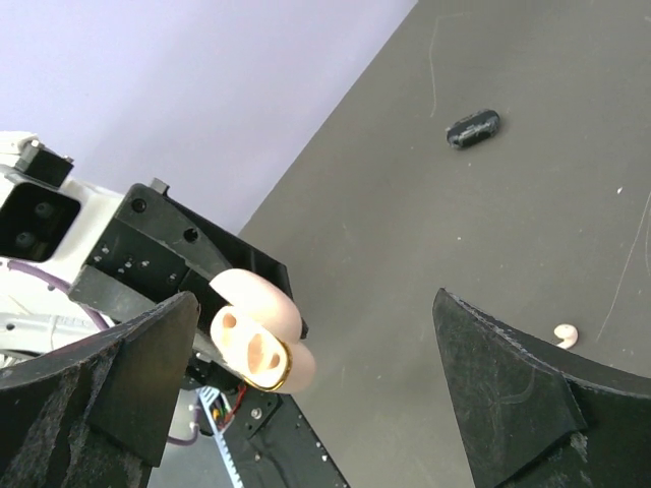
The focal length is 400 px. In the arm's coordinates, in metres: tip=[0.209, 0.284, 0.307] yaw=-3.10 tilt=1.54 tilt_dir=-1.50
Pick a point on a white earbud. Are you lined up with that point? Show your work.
White earbud: pixel (566, 330)
Spot straight below the gripper: (521, 440)
Error right in the image ~ 0.064 m
Error up in the image ~ 0.078 m
Image right, in the arm's axes = (cos(yaw), sin(yaw)) = (cos(-3.10), sin(-3.10)) = (-0.999, -0.042)
Image up, in the arm's axes = (-sin(yaw), cos(yaw)) = (0.042, -0.999)
Move = error right * image right + error up * image up = 0.064 * (-0.999, -0.042) + 0.078 * (0.042, -0.999) = (-0.061, -0.081) m
Goal = tip + move = (0.209, 0.284) + (-0.061, -0.081) = (0.148, 0.203) m
Length of the move = sqrt((-0.061)**2 + (-0.081)**2) = 0.101 m
Lined up (within 0.02 m)? 0.101 >= 0.02, so no
